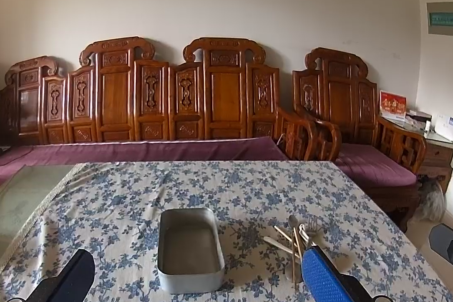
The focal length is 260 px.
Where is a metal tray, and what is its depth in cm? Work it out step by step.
Location: (190, 260)
Edge pixels: (158, 251), (221, 250)
Span in pixels = sqrt((221 - 158)^2 + (251 - 250)^2) = 63 px
Physical span: about 13.6 cm
Depth = focal length * physical span / span in pixels = 260 * 13.6 / 63 = 56.1 cm
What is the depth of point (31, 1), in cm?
127.0
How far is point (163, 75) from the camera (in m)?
1.504
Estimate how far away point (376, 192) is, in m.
1.073
